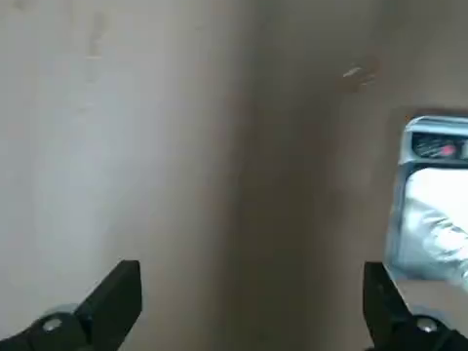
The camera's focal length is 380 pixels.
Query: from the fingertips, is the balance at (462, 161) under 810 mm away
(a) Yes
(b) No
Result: a
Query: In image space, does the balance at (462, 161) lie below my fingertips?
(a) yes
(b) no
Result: b
